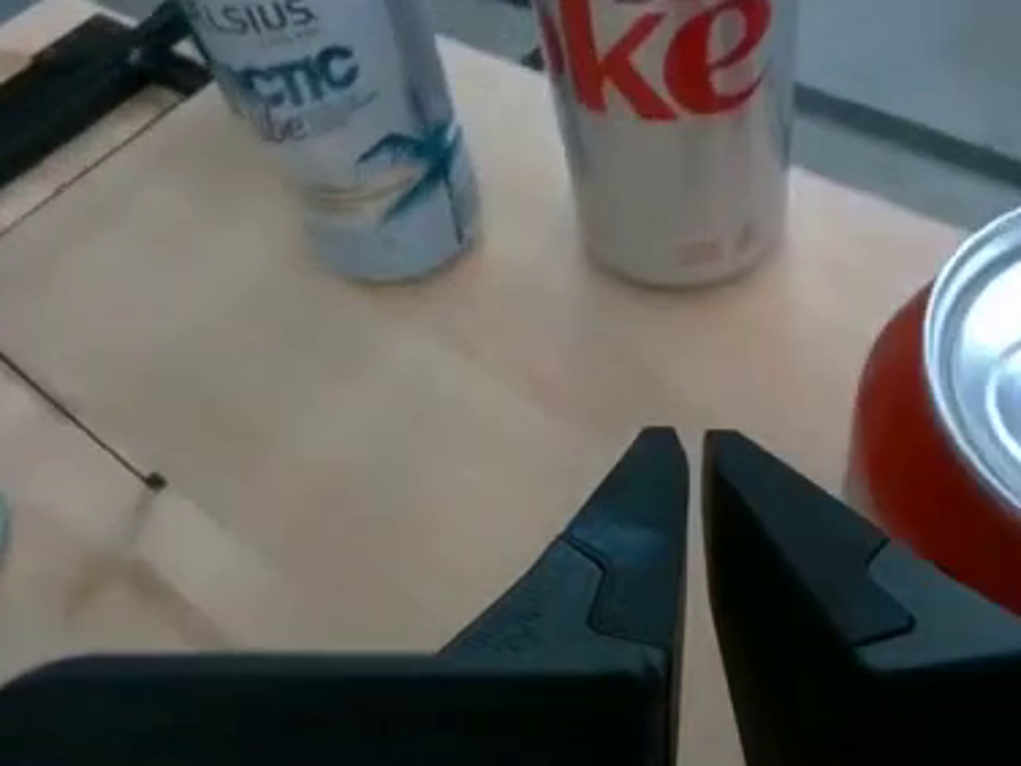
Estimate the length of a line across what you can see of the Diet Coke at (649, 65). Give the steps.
Real size: about 6.0 cm
Endpoints: (547, 65), (791, 65)
Apparent size = 791 - 547 = 244 px
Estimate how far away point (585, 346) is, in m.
0.261
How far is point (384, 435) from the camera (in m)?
0.249
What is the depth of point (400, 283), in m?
0.282
